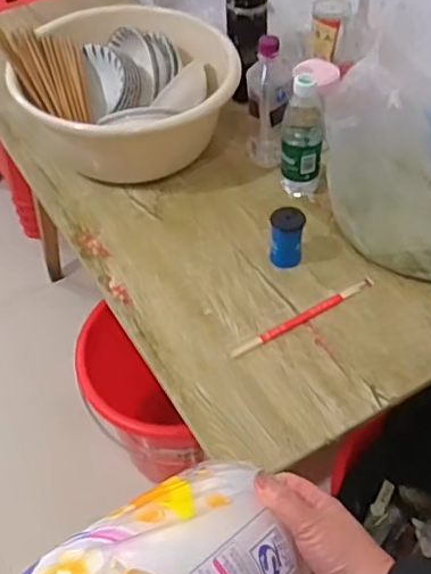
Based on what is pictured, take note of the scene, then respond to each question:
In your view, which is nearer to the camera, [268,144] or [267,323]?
[267,323]

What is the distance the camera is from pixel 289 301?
888 mm

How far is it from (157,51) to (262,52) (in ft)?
0.752

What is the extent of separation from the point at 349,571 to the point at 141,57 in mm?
912

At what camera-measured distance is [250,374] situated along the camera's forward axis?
0.811m

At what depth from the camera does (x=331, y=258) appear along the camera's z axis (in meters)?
0.941

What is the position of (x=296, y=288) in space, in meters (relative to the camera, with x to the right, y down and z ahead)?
(0.114, 0.002, 0.906)

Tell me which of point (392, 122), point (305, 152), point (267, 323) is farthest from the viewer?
point (305, 152)

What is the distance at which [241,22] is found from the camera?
108.5 cm

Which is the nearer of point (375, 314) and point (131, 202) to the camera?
point (375, 314)

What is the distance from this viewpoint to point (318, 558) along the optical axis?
1.439ft

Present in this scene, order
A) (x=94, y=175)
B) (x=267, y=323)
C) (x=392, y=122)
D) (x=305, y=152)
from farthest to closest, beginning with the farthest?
(x=94, y=175), (x=305, y=152), (x=267, y=323), (x=392, y=122)

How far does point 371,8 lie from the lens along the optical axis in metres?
1.107

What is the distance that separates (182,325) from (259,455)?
8.44 inches

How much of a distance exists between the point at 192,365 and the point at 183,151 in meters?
0.395

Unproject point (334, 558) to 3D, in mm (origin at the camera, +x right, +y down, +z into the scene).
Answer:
(83, 189, 436)

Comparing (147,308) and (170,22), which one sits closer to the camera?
(147,308)

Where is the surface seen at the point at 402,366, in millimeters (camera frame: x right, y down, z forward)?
(238, 101, 810)

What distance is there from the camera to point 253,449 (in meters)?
0.743

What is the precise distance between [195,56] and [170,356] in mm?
550

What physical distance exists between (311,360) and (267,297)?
119 millimetres

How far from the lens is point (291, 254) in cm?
91.3

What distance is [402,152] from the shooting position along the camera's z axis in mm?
778
